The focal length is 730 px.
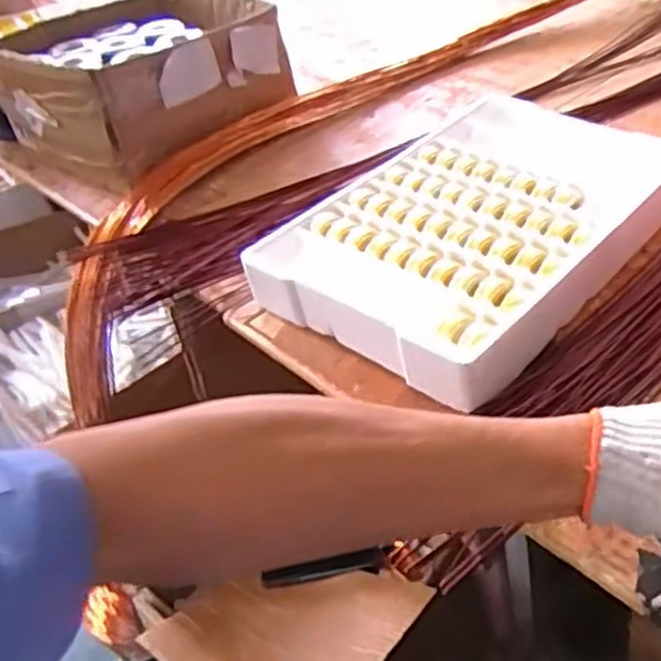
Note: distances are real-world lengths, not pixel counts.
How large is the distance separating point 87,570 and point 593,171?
60.3 centimetres

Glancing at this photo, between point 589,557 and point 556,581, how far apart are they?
0.646 metres

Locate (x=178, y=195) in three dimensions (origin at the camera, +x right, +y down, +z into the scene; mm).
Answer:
(-192, -181, 999)

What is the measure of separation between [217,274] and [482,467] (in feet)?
1.840

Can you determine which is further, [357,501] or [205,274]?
[205,274]

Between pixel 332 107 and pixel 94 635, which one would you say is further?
pixel 94 635

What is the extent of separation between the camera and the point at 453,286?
0.647 m

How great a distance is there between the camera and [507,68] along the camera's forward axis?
1180 mm

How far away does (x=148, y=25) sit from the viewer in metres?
1.194

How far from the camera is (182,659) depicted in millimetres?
970

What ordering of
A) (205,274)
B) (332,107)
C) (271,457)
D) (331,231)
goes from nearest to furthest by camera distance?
(271,457) < (331,231) < (205,274) < (332,107)

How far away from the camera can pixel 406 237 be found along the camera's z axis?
2.356 feet

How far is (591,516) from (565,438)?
0.127 ft

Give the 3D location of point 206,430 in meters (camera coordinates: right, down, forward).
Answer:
(-0.053, 0.044, 0.361)

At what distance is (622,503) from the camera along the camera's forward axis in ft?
1.064

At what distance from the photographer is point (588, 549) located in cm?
49.2

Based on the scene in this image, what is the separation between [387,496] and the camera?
35.6cm

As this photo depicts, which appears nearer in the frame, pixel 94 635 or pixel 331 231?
pixel 331 231

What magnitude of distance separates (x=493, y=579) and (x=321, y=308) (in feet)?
1.706

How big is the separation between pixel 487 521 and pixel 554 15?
47.38 inches

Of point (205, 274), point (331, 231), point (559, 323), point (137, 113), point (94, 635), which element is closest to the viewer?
point (559, 323)

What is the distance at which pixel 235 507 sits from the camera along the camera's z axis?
35.9 cm

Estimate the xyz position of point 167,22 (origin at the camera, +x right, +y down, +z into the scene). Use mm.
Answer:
(-264, -510, 1222)
